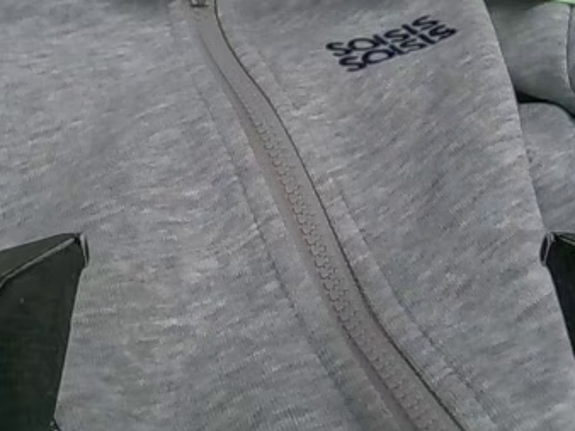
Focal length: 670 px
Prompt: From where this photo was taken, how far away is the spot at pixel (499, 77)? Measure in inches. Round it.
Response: About 8 in from the camera.

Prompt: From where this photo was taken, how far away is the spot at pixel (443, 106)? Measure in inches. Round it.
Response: About 8 in from the camera.

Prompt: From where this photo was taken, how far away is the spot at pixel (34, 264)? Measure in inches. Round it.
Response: About 3 in from the camera.

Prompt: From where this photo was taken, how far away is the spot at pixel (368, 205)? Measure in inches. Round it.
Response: About 7 in from the camera.

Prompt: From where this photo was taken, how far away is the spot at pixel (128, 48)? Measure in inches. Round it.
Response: About 9 in from the camera.

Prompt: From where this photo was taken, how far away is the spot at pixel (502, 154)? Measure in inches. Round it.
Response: About 7 in from the camera.

